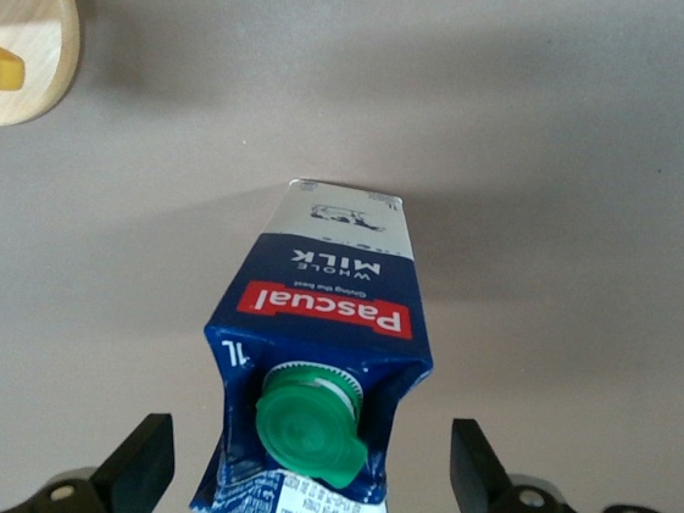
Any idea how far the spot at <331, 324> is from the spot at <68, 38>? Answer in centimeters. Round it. 25cm
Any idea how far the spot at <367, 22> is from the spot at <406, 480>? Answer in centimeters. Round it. 36cm
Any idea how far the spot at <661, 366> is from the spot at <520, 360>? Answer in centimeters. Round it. 11cm
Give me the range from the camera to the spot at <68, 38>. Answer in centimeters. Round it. 28cm
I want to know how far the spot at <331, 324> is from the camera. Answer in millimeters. 153mm
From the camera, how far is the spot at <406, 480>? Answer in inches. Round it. 16in
